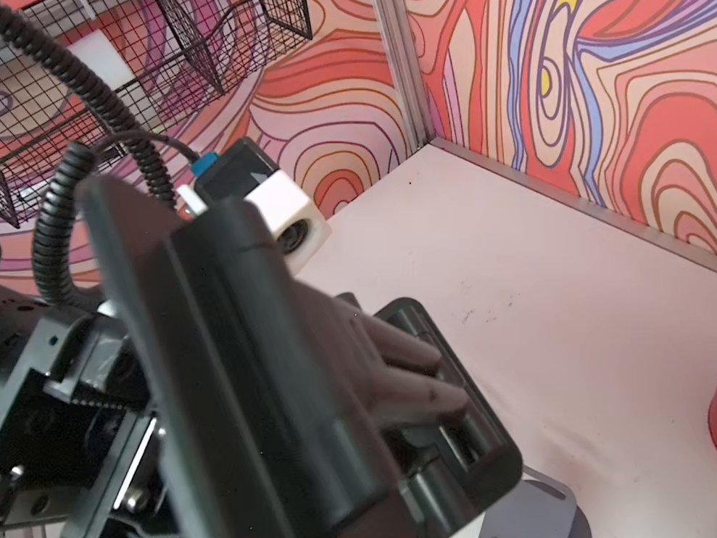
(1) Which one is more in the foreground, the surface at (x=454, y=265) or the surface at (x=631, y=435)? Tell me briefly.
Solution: Pretty sure it's the surface at (x=631, y=435).
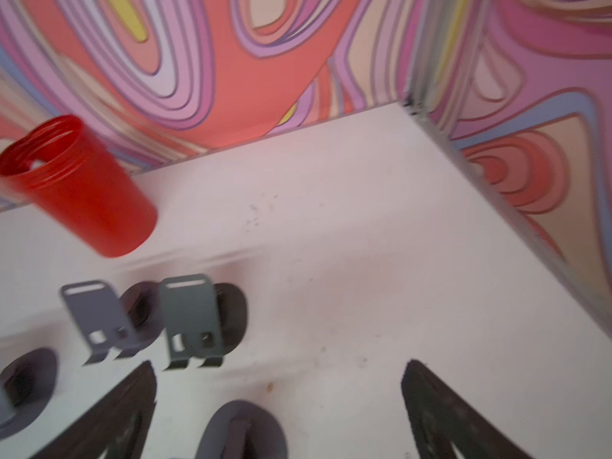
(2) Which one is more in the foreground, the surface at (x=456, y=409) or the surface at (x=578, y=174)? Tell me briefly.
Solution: Pretty sure it's the surface at (x=456, y=409).
